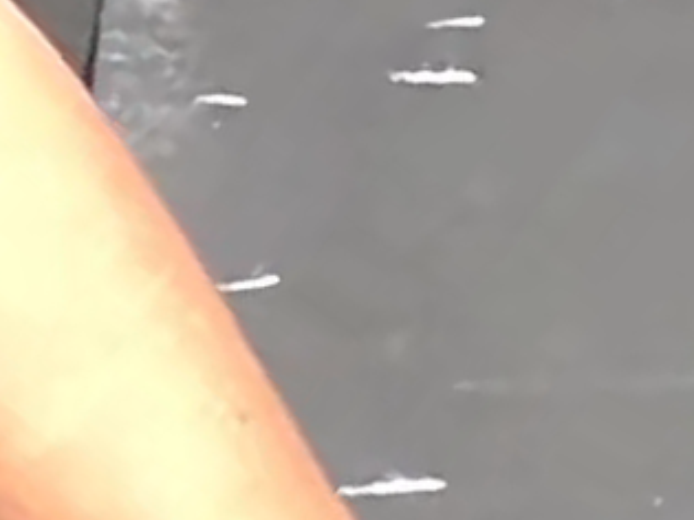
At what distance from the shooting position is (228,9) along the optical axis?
60.4cm

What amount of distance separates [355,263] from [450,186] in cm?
5.0

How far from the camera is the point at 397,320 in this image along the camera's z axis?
50.5cm

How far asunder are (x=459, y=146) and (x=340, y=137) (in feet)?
0.135

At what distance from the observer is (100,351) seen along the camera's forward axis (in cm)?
26.0

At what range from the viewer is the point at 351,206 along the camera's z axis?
0.537 meters

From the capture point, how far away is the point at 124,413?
25.9 centimetres

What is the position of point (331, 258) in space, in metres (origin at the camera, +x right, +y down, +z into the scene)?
(-0.005, 0.000, 0.521)

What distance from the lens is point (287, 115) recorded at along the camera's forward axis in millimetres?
567

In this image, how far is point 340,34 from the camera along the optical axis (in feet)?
1.943

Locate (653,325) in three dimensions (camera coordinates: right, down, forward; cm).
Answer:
(9.7, 2.1, 50.9)

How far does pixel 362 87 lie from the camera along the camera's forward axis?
0.578 metres

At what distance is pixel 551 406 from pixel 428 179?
101mm

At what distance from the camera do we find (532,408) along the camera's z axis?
19.11 inches

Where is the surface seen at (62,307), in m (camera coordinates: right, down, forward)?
(-0.045, 0.008, 0.262)

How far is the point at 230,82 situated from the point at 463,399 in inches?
6.31

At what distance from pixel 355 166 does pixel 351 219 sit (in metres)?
0.026
